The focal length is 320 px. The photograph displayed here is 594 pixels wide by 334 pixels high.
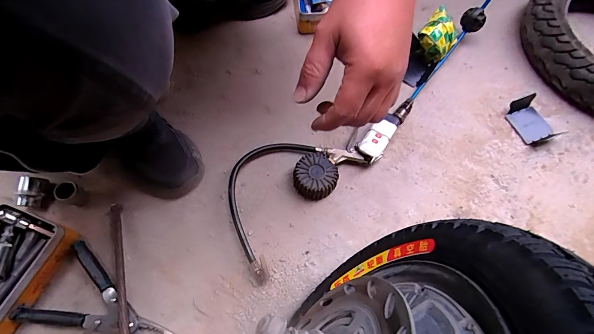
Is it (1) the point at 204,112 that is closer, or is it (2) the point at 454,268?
(2) the point at 454,268

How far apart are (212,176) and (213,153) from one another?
1.76 inches

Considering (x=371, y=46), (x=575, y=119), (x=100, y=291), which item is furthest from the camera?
(x=575, y=119)

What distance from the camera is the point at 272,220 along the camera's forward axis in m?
0.507

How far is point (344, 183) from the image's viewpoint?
0.533m

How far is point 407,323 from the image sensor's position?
0.713 feet

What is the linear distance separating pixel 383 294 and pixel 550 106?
559 mm

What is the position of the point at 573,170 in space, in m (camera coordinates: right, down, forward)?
(0.482, 0.006, 0.546)

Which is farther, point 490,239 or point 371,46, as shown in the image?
point 490,239

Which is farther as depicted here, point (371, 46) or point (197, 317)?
point (197, 317)

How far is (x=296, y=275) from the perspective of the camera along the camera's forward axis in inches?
18.63

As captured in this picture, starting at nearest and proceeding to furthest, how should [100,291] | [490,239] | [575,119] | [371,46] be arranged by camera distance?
1. [371,46]
2. [490,239]
3. [100,291]
4. [575,119]

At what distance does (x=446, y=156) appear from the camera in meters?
0.557

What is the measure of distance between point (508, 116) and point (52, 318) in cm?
79.0

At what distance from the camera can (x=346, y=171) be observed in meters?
0.542

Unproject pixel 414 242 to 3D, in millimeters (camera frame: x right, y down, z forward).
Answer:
(127, 82, 335)

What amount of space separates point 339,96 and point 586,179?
0.546 meters

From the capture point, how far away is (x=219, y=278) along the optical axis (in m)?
0.466

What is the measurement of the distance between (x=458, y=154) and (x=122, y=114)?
21.04 inches

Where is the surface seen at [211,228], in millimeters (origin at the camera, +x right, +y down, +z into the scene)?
(-135, 97, 498)

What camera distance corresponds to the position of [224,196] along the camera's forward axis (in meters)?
0.521

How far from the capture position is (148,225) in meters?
0.491

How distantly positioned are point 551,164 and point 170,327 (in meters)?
0.675
